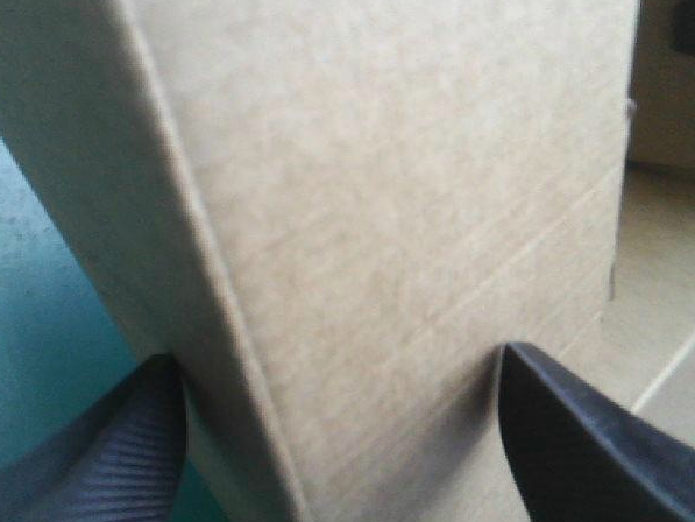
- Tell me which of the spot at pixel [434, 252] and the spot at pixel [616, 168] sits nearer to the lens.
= spot at pixel [434, 252]
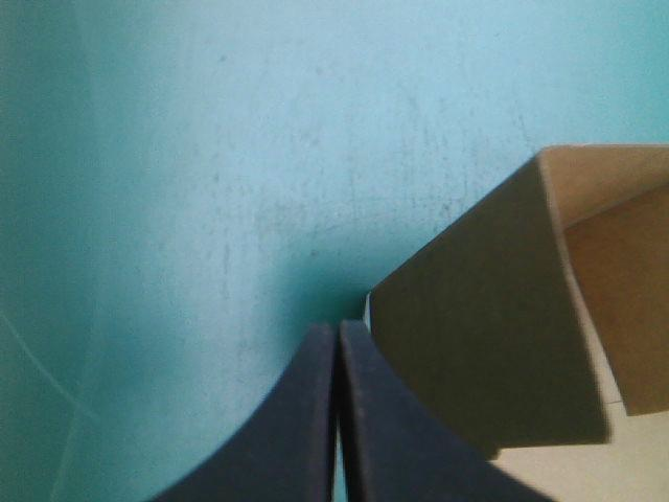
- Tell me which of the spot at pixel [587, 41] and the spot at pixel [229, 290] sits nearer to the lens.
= spot at pixel [229, 290]
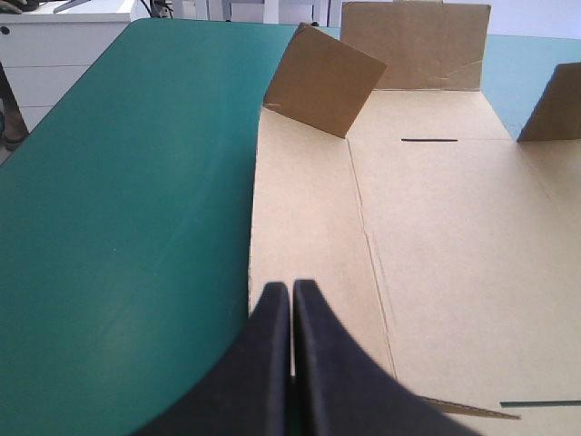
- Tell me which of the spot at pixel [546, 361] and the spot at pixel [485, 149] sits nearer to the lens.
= spot at pixel [546, 361]
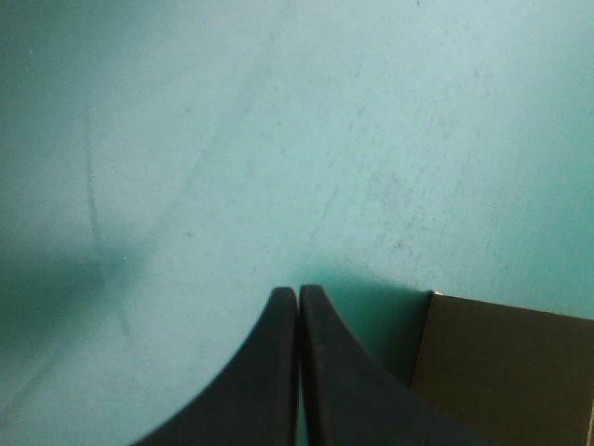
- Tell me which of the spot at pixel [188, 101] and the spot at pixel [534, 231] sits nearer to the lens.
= spot at pixel [188, 101]
